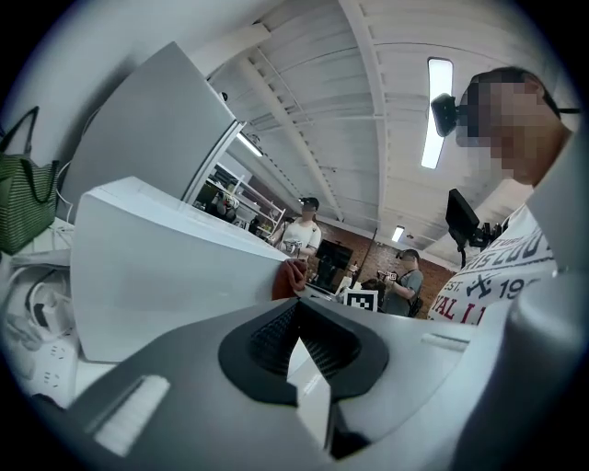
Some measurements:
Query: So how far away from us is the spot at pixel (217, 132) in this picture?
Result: 53.6 cm
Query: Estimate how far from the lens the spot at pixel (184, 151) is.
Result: 45.1 cm
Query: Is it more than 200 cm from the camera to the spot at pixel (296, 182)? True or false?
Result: true
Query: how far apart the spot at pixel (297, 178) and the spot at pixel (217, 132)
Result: 377.0 cm
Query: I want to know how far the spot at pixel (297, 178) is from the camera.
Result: 409.7 cm
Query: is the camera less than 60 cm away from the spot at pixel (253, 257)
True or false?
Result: true
